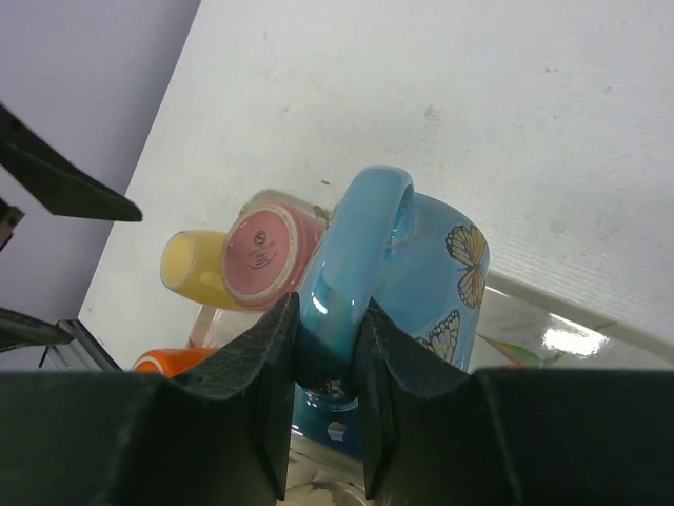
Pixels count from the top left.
<question>Range to point column 308, row 150?
1. 26.2 centimetres
2. 84.8 centimetres
3. 47.1 centimetres
4. 14.5 centimetres</question>
<answer>3</answer>
<question>Where along the depth axis is point column 466, row 434, counting from the camera?
1. 4.1 centimetres
2. 2.3 centimetres
3. 0.7 centimetres
4. 1.2 centimetres</question>
<answer>1</answer>
<question>closest to cam between point column 607, row 208 and point column 138, row 23?
1. point column 607, row 208
2. point column 138, row 23</question>
<answer>1</answer>
<question>I need the actual distance from point column 466, row 434 to point column 57, row 16, not the on-screen one.
1. 75.4 centimetres
2. 35.8 centimetres</question>
<answer>1</answer>
<question>Distance of point column 308, row 150 relative to point column 607, row 208?
1. 29.9 centimetres
2. 66.7 centimetres
3. 20.0 centimetres
4. 44.6 centimetres</question>
<answer>1</answer>
<question>Estimate the true distance between point column 504, row 49 and point column 53, row 299.
1. 113.3 centimetres
2. 76.5 centimetres
3. 34.8 centimetres
4. 51.6 centimetres</question>
<answer>2</answer>
<question>Which is closer to the camera if you compare point column 57, row 16 and point column 53, row 299?
1. point column 57, row 16
2. point column 53, row 299</question>
<answer>1</answer>
